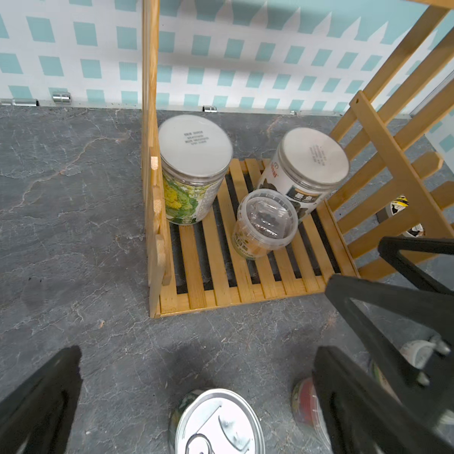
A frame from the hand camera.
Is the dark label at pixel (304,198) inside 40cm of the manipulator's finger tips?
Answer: yes
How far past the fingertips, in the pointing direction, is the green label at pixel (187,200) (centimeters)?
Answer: 20.0cm in the pointing direction.
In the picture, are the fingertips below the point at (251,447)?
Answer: No.
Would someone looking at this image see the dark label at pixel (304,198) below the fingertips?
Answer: No.
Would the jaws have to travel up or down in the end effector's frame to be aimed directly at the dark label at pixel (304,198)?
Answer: In the gripper's own frame, the vertical direction toward the dark label at pixel (304,198) is down.
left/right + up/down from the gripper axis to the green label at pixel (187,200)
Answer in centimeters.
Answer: Move the gripper 0.8cm to the left and 2.2cm down.
